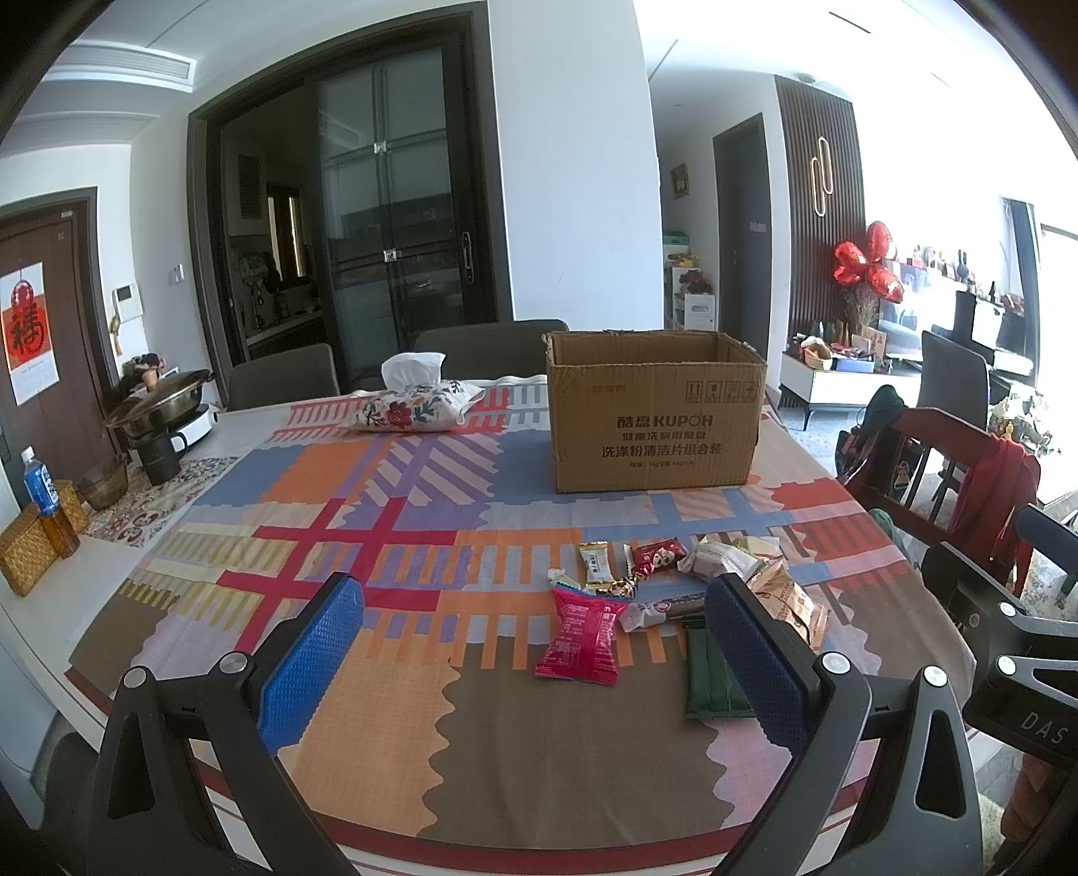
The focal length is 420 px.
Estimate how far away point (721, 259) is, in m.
3.095
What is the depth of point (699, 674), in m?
0.238
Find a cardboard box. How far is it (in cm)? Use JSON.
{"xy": [645, 409], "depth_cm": 40.6}
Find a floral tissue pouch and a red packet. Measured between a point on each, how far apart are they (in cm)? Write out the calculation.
Floral tissue pouch: pixel (413, 409), depth ≈ 63.0 cm
Red packet: pixel (581, 655), depth ≈ 25.7 cm
Offset in the image plane ≈ 30.6 cm
Depth offset = 63.0 − 25.7 = 37.3 cm
Straight-line distance = √(offset in the image plane² + depth offset²) = √(30.6² + 37.3²) = 48.2 cm
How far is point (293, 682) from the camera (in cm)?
6.6
